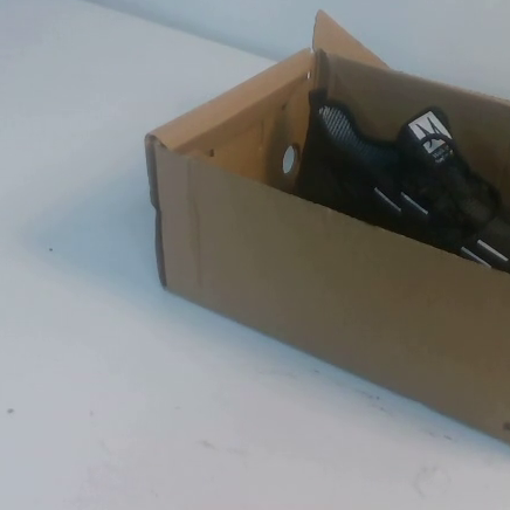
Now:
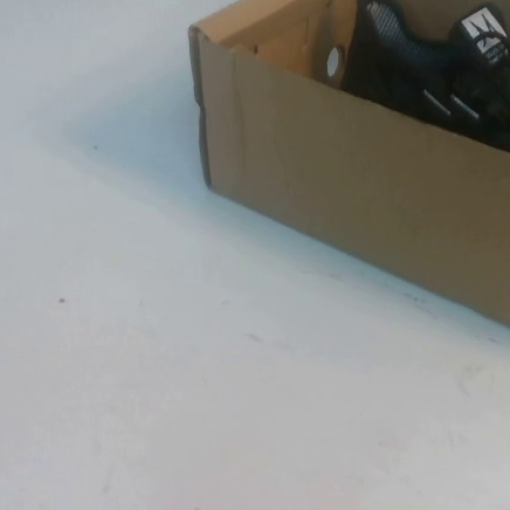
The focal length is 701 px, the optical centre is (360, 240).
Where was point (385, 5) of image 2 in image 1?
[336, 109]
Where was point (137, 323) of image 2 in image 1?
[86, 432]
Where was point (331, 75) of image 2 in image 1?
[286, 172]
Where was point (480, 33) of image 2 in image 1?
[426, 135]
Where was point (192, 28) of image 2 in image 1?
[148, 136]
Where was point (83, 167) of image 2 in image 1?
[37, 270]
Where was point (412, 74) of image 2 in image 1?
[363, 173]
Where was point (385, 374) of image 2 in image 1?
[340, 478]
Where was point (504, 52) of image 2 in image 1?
[449, 152]
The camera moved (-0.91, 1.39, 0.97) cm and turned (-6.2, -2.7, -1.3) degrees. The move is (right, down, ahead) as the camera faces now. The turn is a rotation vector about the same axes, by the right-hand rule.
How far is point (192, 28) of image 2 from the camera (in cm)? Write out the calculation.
Same point in image 1: (148, 136)
Lens distortion: small
With the camera's turn undone = (148, 136) rotated by (6.2, 2.7, 1.3) degrees = (183, 54)
Disparity in y = 54 − 28 = 26 px
Pixels from centre = 54 − 240 = -186 px
Depth = (focal length × move down − pixels from centre × move ahead) / disparity = (701 × 1.39 − (-186) × 0.97) / 26 = (974.39 − (-180.42)) / 26 = 1154.81 / 26 = 44.4 cm
